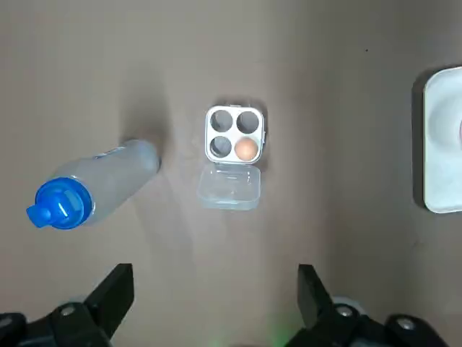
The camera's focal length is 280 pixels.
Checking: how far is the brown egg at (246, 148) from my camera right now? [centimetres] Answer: Roughly 49.6 cm
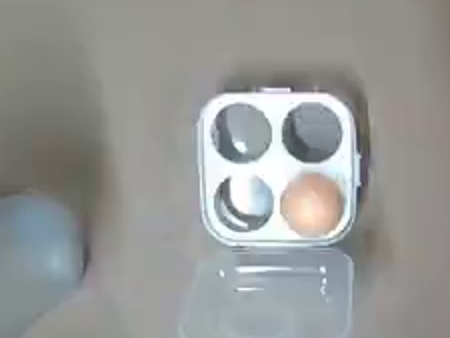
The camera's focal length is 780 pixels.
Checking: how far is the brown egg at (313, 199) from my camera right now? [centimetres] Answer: Roughly 50.6 cm
